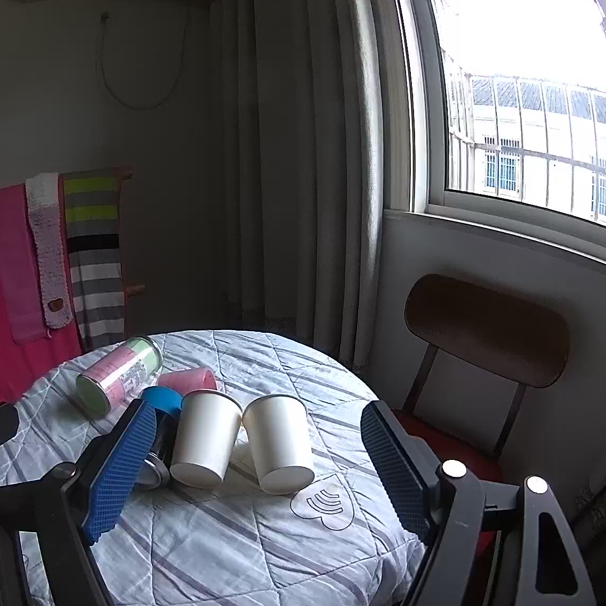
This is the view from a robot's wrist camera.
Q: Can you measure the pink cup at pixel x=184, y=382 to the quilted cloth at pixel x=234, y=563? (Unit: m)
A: approx. 0.226 m
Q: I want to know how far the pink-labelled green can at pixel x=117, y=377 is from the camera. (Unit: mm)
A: approx. 404 mm
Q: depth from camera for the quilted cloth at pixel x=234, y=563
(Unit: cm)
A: approx. 21.5 cm
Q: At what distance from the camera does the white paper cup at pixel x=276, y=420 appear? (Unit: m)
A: approx. 0.307 m
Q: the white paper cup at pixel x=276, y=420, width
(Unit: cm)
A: approx. 5.7 cm
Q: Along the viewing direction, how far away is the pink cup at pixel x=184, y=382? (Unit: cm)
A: approx. 39.0 cm
